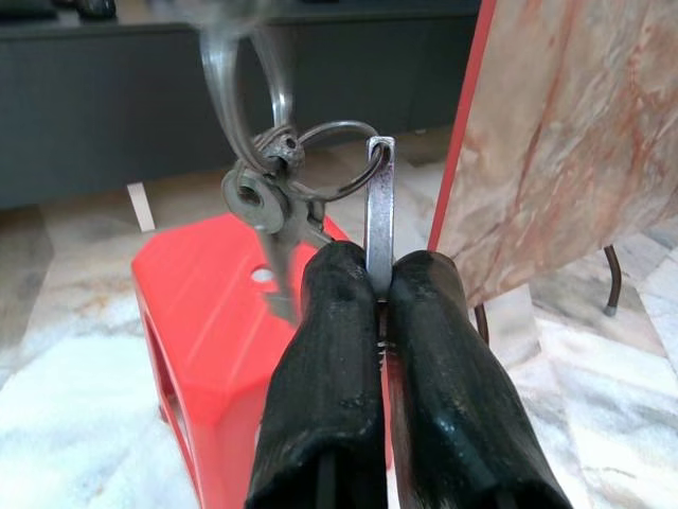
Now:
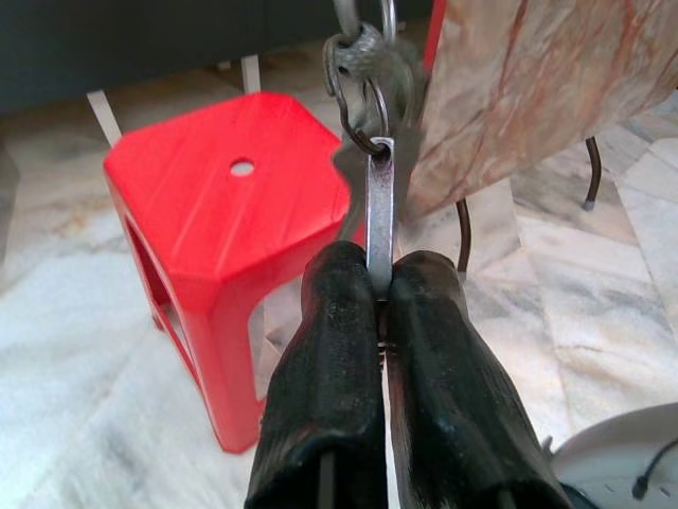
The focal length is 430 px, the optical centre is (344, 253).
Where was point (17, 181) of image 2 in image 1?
[49, 259]
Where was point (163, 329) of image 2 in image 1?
[168, 421]
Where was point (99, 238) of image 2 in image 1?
[117, 320]
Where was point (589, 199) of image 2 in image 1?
[611, 305]
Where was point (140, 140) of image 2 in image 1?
[167, 241]
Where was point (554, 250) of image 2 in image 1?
[576, 358]
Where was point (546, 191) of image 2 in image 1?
[565, 293]
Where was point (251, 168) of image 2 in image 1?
[272, 274]
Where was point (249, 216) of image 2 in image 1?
[265, 325]
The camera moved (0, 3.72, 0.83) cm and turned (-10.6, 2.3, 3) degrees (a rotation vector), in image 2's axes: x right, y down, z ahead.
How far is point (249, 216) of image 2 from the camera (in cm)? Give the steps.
Match in image 1: (265, 325)
Lens distortion: small
With the camera's turn undone = (265, 325) rotated by (10.6, -2.3, -3) degrees = (250, 250)
Parallax in y = 250 - 216 = 34 px
Pixels from centre = 250 - 253 = -3 px
Depth = (focal length · move down - pixels from centre · move ahead) / parallax = (430 · 3.72 - (-3) · 0.83) / 34 = (1599.6 - (-2.49)) / 34 = 1602.09 / 34 = 47.1 cm
